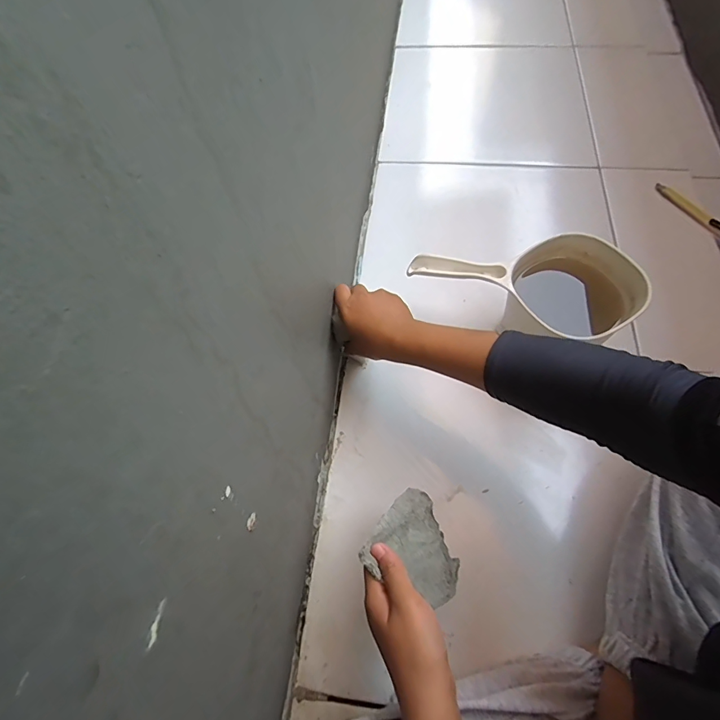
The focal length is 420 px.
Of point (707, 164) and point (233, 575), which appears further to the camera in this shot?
point (707, 164)

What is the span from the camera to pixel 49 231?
0.115 metres

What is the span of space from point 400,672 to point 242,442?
202 mm

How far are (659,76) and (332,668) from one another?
1.177 m

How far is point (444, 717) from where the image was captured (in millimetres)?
280

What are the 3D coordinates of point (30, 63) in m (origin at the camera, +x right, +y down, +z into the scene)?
(-0.083, -0.074, 0.105)

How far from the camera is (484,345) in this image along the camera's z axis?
382 millimetres

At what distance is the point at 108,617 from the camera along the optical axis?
0.151 meters

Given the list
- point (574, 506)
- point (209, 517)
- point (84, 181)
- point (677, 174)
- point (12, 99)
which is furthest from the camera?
point (677, 174)

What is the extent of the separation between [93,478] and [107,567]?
0.034 m

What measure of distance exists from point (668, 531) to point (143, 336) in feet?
1.407

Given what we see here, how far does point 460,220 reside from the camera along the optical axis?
827 millimetres

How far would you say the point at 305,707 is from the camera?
0.420 meters

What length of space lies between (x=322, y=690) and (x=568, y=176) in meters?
0.826

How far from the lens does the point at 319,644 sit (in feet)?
1.460

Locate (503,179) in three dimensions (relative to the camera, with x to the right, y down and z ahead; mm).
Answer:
(262, -331, 754)

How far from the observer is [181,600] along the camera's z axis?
20.4cm

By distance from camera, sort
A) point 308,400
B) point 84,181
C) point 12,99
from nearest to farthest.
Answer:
point 12,99 < point 84,181 < point 308,400

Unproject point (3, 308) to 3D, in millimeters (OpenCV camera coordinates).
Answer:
(-88, -13, 104)

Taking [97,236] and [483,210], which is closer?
[97,236]

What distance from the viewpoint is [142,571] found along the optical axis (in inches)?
6.58

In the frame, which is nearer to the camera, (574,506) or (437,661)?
(437,661)

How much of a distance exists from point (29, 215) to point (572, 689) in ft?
1.549
